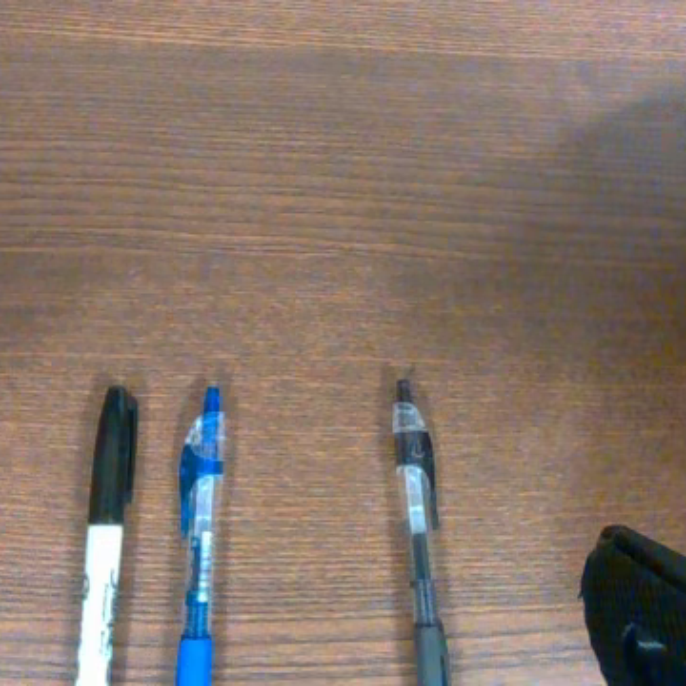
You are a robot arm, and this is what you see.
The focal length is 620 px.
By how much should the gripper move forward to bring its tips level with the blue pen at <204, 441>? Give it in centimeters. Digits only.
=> 12.0
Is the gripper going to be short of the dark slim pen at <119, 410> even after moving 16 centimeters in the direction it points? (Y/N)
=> N
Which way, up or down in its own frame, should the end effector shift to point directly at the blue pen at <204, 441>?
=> down
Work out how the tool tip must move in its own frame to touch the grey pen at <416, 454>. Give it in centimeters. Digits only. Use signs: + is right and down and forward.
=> (4.5, 6.5, 11.8)
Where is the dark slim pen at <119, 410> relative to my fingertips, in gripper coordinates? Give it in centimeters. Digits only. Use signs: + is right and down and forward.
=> (-6.6, 5.2, 12.6)
